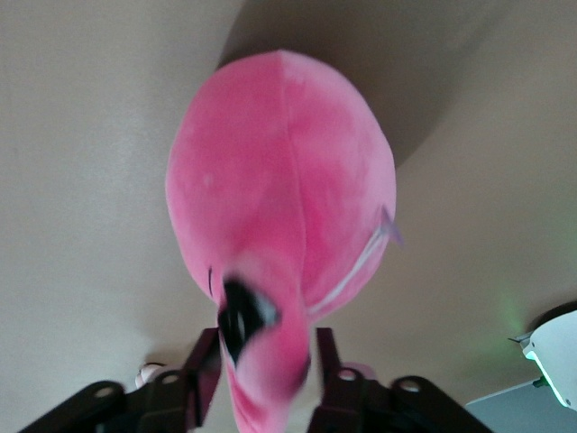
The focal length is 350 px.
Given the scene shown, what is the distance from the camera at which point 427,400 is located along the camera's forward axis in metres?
0.10

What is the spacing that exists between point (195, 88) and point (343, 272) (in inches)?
6.82

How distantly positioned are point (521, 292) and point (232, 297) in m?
0.45

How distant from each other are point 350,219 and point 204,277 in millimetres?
71

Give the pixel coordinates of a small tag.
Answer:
(389, 226)

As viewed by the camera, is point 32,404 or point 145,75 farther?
point 32,404

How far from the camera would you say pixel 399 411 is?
4.02 inches

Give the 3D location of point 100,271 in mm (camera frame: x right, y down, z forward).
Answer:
(-223, 62, 407)

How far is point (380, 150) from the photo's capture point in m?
0.19

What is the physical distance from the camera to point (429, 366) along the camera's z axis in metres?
0.62

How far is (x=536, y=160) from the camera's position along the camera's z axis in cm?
29.2

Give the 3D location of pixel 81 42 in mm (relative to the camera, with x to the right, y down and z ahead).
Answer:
(-136, -114, 224)

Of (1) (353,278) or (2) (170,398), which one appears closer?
(2) (170,398)

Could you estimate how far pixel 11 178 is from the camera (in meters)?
0.30

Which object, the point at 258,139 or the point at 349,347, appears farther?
the point at 349,347

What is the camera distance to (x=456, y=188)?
0.32 metres

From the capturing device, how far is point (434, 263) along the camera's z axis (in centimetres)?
39.6

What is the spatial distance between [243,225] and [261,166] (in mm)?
27
